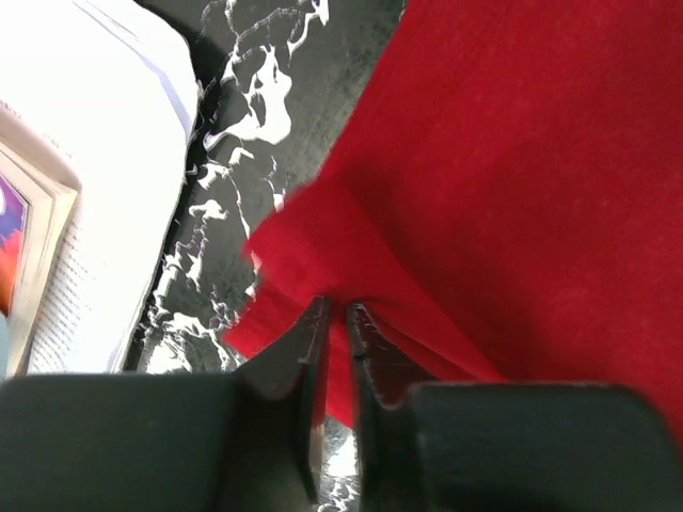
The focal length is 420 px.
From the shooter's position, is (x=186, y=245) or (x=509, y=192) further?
(x=186, y=245)

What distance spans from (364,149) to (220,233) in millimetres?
92

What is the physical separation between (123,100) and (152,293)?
111 millimetres

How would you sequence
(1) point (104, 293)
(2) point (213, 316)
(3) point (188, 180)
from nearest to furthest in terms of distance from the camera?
(3) point (188, 180) → (2) point (213, 316) → (1) point (104, 293)

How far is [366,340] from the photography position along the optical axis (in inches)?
4.11

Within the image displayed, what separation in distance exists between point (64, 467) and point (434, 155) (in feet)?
0.51

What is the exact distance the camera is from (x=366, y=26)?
16.0 centimetres

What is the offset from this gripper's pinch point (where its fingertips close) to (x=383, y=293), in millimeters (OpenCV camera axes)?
(19, -5, 24)

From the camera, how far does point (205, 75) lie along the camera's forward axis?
0.625ft

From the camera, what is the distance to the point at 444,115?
0.16 metres

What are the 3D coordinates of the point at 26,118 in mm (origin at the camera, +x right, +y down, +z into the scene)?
(-182, -81, 236)

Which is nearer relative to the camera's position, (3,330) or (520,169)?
(520,169)

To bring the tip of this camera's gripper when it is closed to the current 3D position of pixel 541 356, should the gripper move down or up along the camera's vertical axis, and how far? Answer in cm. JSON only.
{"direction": "down", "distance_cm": 2.0}

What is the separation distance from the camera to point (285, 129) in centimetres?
18.6

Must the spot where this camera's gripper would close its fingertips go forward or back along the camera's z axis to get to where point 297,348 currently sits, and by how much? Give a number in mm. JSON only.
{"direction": "back", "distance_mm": 51}

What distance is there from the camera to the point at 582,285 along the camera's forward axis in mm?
155

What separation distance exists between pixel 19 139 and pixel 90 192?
0.05 meters

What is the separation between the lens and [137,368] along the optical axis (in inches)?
11.09

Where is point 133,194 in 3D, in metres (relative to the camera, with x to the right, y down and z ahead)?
(-0.114, -0.036, 0.225)

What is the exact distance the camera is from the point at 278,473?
0.06 meters

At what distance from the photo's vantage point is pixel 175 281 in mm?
242

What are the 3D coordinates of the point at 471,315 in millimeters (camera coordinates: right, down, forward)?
(54, 23, 174)

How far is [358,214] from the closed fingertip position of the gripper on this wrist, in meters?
0.05

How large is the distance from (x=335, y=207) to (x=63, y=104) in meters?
0.17

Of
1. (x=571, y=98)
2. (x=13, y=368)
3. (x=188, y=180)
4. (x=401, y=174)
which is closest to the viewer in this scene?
(x=571, y=98)

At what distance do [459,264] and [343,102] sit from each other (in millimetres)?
82

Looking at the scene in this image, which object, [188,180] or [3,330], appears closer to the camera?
[188,180]
